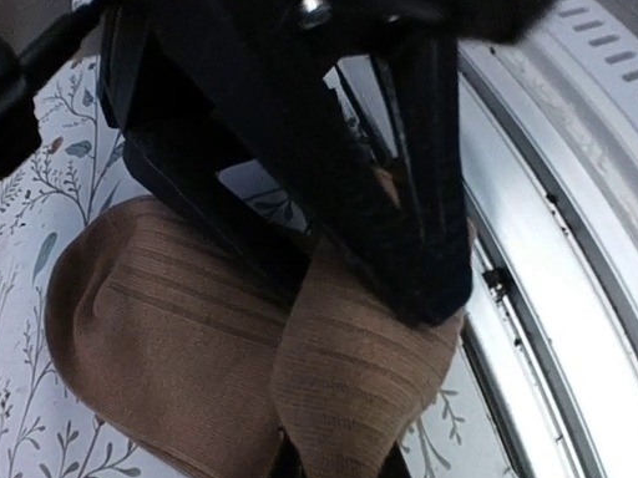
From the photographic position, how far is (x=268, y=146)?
0.07 meters

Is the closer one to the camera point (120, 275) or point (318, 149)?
point (318, 149)

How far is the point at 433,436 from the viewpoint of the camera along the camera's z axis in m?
0.10

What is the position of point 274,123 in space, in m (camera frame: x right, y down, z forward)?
(-0.007, -0.018, 0.064)

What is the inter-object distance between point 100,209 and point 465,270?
0.16m

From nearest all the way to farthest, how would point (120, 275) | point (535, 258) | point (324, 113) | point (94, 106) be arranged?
point (324, 113) → point (535, 258) → point (120, 275) → point (94, 106)

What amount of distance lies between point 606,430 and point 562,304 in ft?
0.13

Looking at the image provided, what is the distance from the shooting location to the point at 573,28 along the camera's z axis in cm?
14.4

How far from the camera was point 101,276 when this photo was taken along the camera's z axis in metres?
0.14

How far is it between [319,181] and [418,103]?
31 mm

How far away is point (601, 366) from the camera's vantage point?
0.10 metres

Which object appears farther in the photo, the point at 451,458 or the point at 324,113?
the point at 451,458

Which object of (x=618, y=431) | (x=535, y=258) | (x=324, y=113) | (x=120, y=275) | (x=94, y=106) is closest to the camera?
(x=324, y=113)

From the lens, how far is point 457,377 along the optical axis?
107mm

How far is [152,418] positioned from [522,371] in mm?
110

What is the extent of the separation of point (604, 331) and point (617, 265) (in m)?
0.02

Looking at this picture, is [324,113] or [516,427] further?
[516,427]

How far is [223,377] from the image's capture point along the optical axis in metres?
0.12

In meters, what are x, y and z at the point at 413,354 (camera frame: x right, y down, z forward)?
(0.019, 0.024, 0.083)

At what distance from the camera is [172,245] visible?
13.2cm

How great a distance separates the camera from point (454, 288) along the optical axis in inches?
3.09

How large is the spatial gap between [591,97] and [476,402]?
11.5 cm

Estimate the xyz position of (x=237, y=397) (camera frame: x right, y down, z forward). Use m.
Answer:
(-0.023, 0.045, 0.113)
